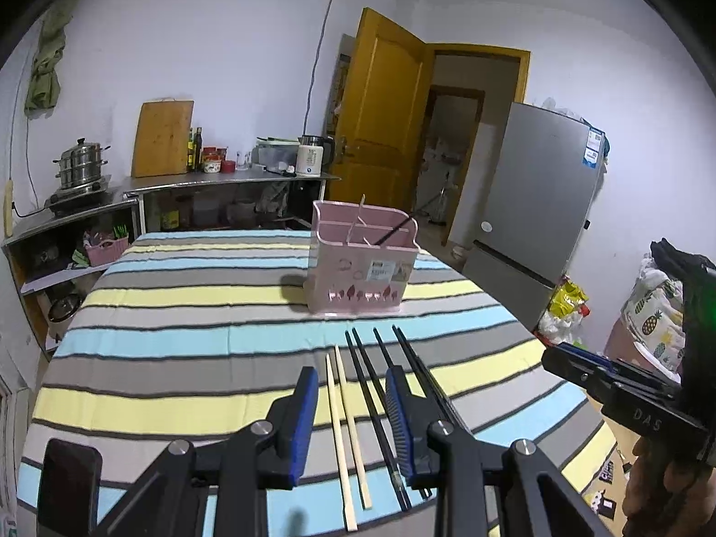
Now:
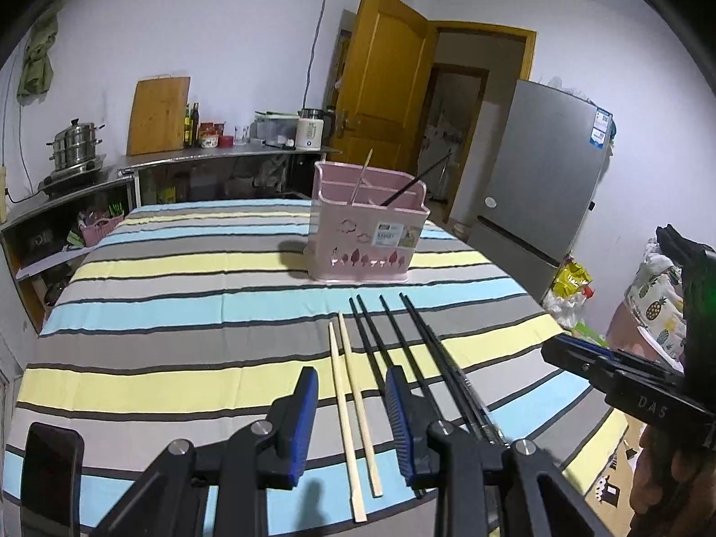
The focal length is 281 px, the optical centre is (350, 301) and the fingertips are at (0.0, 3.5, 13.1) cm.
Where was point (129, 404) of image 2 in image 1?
[143, 425]
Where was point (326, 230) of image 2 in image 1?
[324, 268]
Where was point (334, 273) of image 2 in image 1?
[332, 307]
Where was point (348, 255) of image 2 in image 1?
[345, 291]
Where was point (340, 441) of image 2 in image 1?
[334, 459]
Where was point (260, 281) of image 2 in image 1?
[264, 314]
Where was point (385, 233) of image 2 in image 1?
[379, 270]
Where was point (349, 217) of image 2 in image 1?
[345, 256]
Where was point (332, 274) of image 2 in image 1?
[329, 308]
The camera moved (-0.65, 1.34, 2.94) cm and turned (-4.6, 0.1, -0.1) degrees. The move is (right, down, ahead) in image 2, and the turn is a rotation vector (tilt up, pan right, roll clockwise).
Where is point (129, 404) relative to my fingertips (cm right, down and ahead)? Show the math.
Same point in image 1: (143, 425)
Lens distortion: too large to triangulate
Estimated depth ≈ 17.1 cm
Right of the camera ≈ -18.7 cm
Down from the camera ≈ 8.7 cm
From the fingertips = (right, down, depth) - fingertips = (-18.7, 8.7, 17.1) - (0.0, 3.5, 13.1) = (-18.7, 5.2, 4.0) cm
Between the fingers? no
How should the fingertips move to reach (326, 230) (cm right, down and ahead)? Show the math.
Same point in image 1: (324, 268)
Lens distortion: too large to triangulate
Estimated depth ≈ 33.3 cm
Right of the camera ≈ -2.9 cm
Down from the camera ≈ -8.6 cm
From the fingertips = (right, down, depth) - fingertips = (-2.9, -8.6, 33.3) - (0.0, 3.5, 13.1) = (-2.9, -12.1, 20.2) cm
Between the fingers? no
